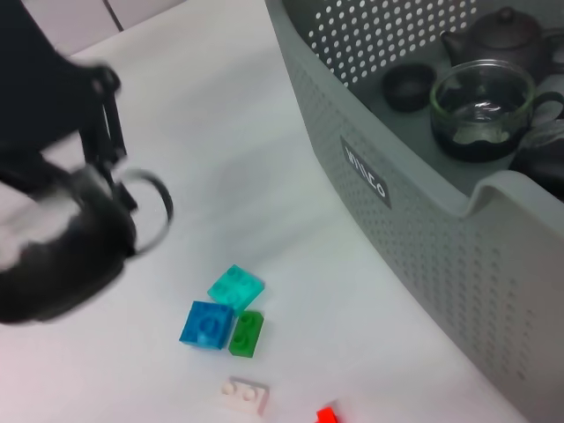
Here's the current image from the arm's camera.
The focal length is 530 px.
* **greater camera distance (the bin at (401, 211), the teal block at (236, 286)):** teal block
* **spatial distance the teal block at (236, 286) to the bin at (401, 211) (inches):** 6.4
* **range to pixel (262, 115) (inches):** 21.3
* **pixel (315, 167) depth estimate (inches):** 18.6
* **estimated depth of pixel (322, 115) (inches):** 13.9
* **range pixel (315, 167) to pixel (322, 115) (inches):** 4.7
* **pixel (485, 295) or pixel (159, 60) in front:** pixel (485, 295)
